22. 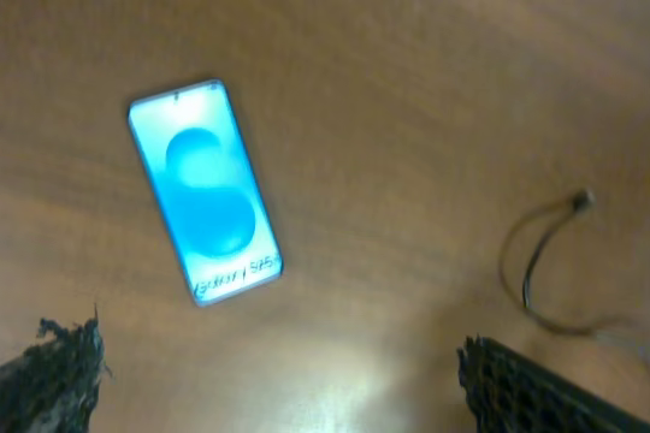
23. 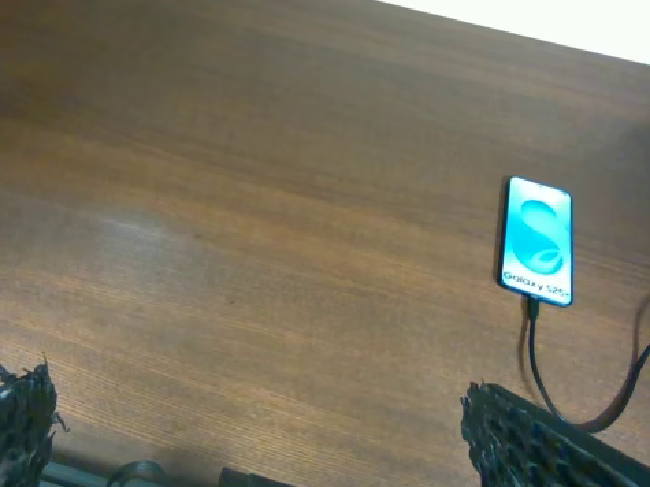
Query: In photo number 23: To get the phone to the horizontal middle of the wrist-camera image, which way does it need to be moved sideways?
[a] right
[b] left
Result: [b] left
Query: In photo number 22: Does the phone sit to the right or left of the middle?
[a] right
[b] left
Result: [b] left
